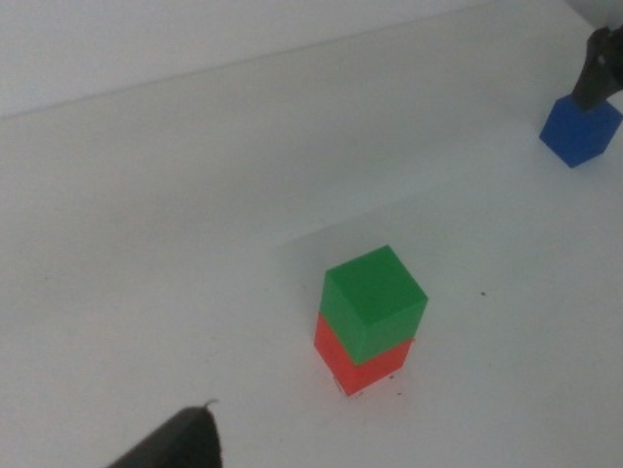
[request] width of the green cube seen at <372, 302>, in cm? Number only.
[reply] 7
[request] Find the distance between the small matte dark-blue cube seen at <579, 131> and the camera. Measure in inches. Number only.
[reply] 27
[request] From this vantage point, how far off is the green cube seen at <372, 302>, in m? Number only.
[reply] 0.44
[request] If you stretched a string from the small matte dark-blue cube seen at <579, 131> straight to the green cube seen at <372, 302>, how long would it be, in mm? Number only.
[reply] 343
